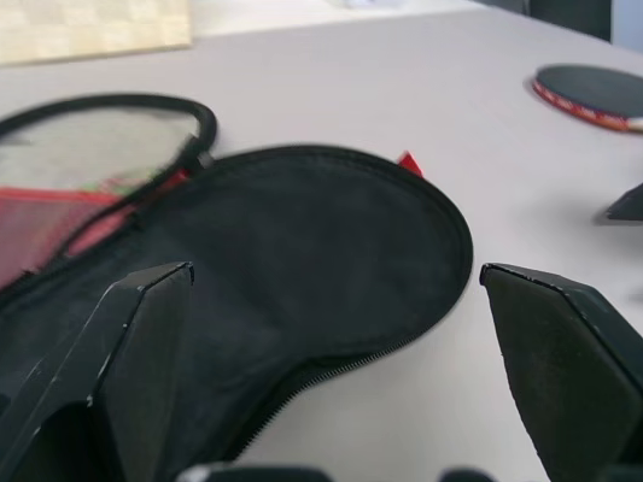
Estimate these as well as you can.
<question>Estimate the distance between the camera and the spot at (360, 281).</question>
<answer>23.8 centimeters</answer>
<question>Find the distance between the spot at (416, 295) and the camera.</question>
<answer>23.3 centimeters</answer>
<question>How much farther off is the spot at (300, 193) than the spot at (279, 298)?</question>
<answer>7.0 centimeters</answer>
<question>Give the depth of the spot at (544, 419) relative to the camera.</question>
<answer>8.1 centimeters</answer>
